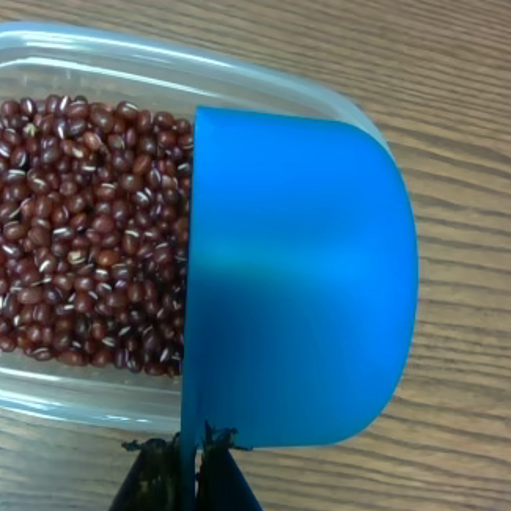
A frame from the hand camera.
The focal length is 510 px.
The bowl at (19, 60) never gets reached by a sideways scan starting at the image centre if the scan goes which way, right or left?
right

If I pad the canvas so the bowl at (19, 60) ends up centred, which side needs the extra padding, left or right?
left

